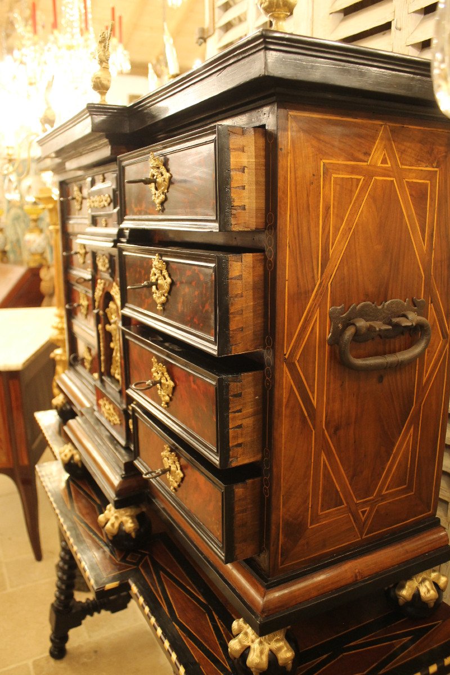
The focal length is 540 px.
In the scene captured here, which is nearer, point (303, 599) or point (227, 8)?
point (303, 599)

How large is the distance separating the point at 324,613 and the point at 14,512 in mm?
2245

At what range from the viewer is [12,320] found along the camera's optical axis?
331cm

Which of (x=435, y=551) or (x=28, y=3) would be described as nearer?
(x=435, y=551)

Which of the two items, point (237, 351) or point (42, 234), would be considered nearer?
point (237, 351)

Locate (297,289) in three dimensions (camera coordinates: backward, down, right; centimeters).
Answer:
(-80, -7, 11)

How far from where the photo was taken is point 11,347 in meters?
2.60

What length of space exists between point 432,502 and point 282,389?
1.48 ft

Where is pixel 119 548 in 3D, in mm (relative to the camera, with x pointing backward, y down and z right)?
(-1262, 493, -246)

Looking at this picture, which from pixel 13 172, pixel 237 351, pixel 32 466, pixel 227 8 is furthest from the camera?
pixel 13 172

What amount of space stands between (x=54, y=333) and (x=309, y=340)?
187cm

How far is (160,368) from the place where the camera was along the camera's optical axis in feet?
3.39

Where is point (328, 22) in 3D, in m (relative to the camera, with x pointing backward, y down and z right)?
(-1.37, -0.80, 0.26)

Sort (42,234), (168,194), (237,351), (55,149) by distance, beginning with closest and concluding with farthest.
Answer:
(237,351)
(168,194)
(55,149)
(42,234)

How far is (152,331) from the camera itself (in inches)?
46.3

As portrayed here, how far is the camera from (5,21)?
508cm

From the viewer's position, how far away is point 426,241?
3.00 feet

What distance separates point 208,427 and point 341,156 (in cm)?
46

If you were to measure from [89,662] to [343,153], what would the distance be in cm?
183

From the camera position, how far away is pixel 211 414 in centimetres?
85

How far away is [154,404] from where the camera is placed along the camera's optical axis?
1089mm

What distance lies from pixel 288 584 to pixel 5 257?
5444mm

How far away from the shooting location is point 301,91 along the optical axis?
2.43 ft
